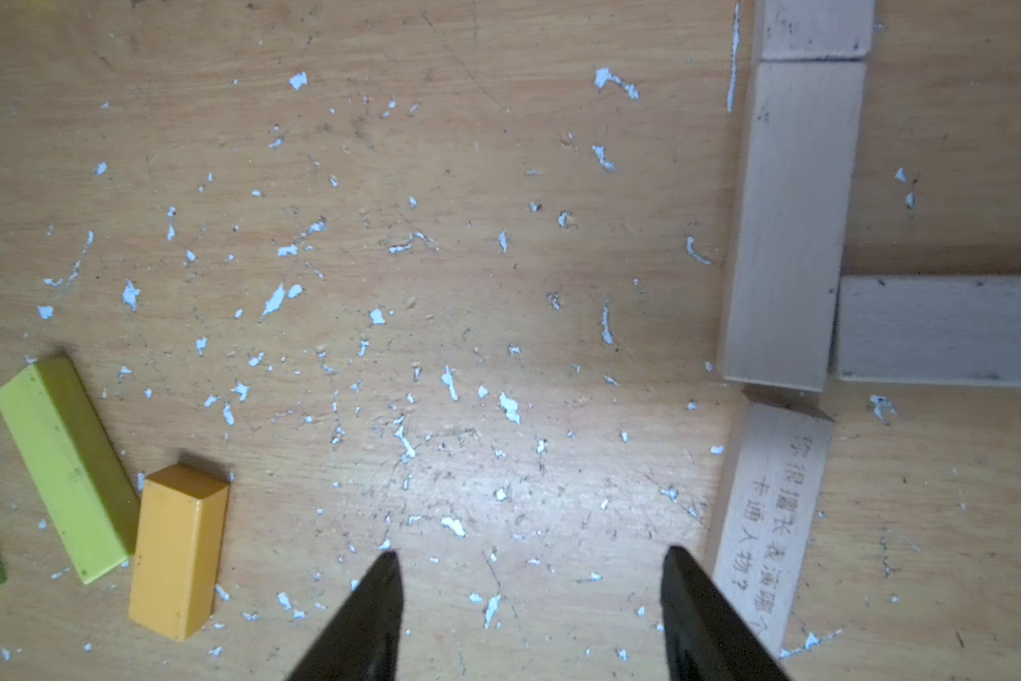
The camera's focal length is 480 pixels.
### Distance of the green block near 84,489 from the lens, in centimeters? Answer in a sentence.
I'd say 20.5 cm.

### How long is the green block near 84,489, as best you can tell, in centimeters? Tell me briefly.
Probably 8.8 cm.

